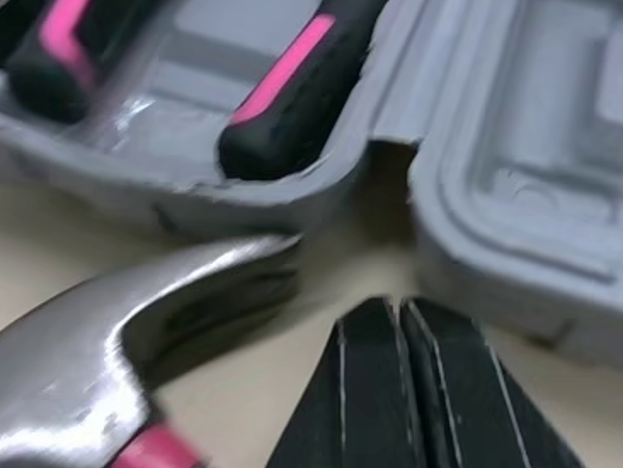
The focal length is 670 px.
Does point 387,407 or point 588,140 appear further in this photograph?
point 588,140

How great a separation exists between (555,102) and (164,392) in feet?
0.27

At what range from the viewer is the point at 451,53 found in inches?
4.37

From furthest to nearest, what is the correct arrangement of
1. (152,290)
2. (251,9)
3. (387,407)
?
(251,9) > (152,290) > (387,407)

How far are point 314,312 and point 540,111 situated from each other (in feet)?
0.17

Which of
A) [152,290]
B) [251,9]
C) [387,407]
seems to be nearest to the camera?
[387,407]

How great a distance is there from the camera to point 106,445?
8.2 cm

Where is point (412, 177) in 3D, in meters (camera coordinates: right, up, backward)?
(0.015, 0.008, -0.096)

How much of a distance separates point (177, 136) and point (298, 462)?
0.230 ft

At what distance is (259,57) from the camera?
12.6 cm

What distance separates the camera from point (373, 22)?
11.6 cm

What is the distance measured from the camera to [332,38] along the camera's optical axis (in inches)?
4.42

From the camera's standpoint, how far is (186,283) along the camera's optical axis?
9.1cm

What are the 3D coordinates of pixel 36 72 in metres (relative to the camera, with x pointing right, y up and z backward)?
(-0.041, 0.024, -0.107)

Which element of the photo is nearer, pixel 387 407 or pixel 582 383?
pixel 387 407

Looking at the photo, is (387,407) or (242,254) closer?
(387,407)

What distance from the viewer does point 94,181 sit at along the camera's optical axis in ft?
0.32

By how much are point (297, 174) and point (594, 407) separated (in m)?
0.06

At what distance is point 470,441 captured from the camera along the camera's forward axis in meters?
0.06

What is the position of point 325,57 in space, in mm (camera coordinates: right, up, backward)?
(3, 29, -110)

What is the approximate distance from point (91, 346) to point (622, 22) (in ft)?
0.38

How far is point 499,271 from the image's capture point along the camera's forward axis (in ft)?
0.29

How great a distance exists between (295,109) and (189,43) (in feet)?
0.12
